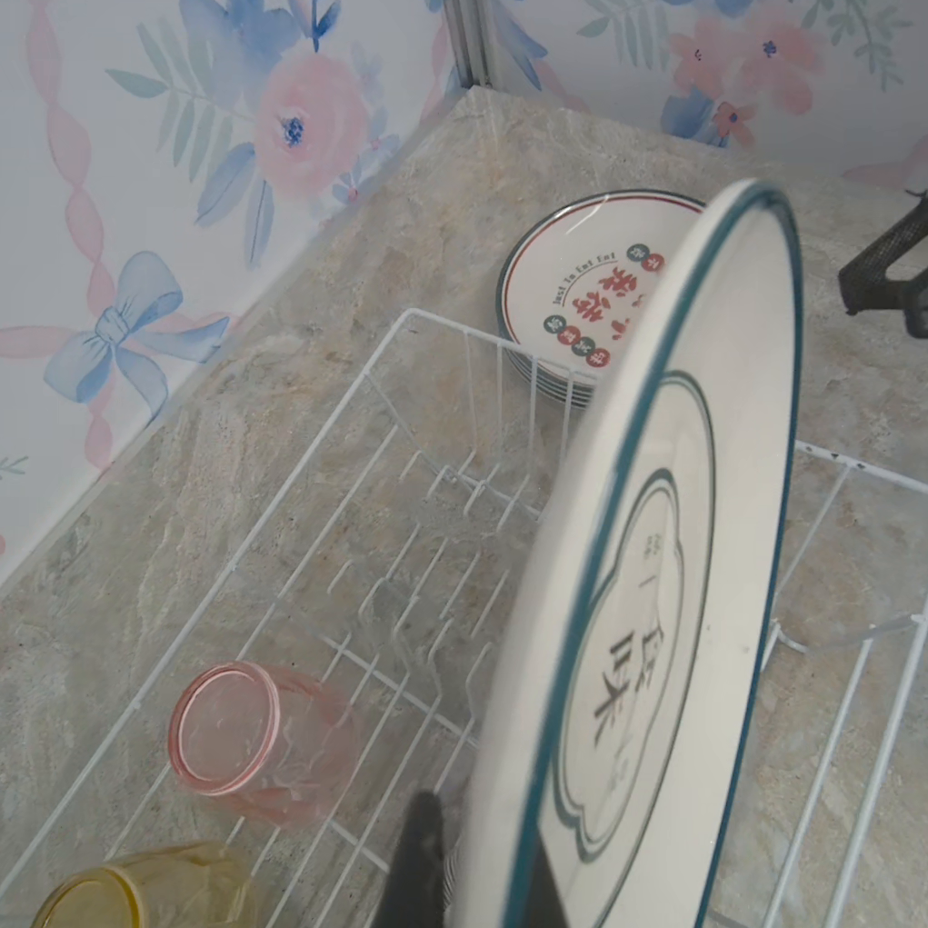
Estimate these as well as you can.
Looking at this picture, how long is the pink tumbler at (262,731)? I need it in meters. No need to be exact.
0.11m
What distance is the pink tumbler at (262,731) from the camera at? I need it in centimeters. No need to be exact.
31cm
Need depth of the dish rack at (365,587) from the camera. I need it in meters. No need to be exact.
0.46m
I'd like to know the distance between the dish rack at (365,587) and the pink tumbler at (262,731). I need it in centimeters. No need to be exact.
16cm
